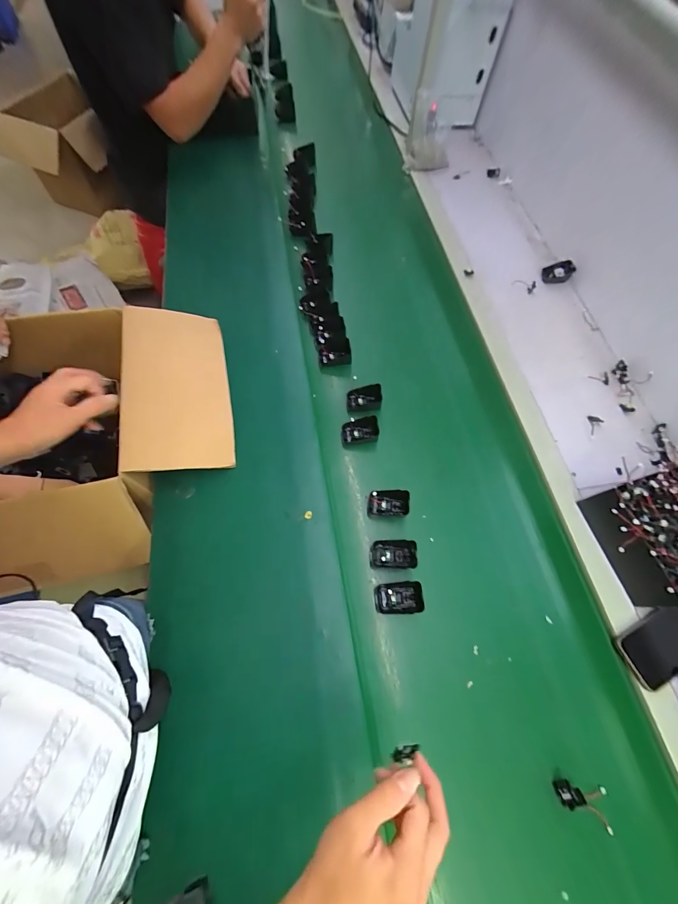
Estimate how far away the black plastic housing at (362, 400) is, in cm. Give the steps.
Edges: (346, 398), (382, 398)
Physical size: about 7.0 cm
Size in the image = 382 - 346 = 36 px
Focal length: about 340 px
Distance from the camera = focal length * physical size / size in the image = 340 * 7.0 / 36 = 66.1 cm
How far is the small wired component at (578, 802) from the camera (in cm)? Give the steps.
Edges: (552, 780), (613, 835)
Physical size: about 10.5 cm
Size in the image = sqrt((613 - 552)^2 + (835 - 780)^2) = 82 px
Distance from the camera = focal length * physical size / size in the image = 340 * 10.5 / 82 = 43.5 cm
